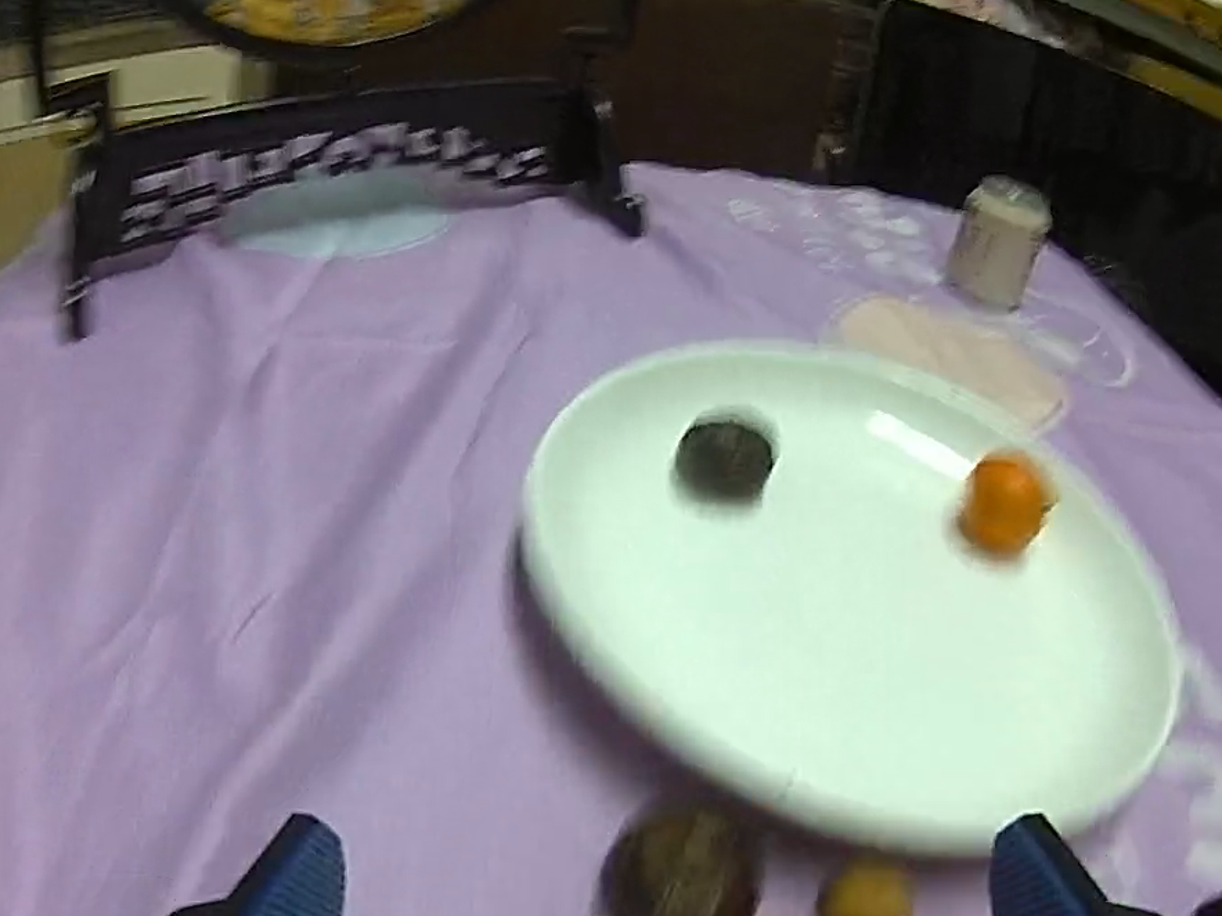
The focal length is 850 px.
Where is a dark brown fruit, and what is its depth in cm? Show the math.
Position in the image: (727, 461)
Endpoints: (678, 443), (771, 474)
Size in the image = sqrt((771 - 678)**2 + (474 - 443)**2) = 98 px
Real size ~ 3.9 cm
Depth = focal length * real size / size in the image = 850 * 3.9 / 98 = 33.8 cm
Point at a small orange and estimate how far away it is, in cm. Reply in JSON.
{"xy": [1006, 502], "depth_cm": 33.8}
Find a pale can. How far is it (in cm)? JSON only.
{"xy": [997, 246], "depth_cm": 55.0}
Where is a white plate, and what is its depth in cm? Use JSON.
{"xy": [844, 731], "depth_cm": 26.9}
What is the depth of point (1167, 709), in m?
0.264
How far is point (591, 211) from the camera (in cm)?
58.5
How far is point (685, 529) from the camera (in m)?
0.327
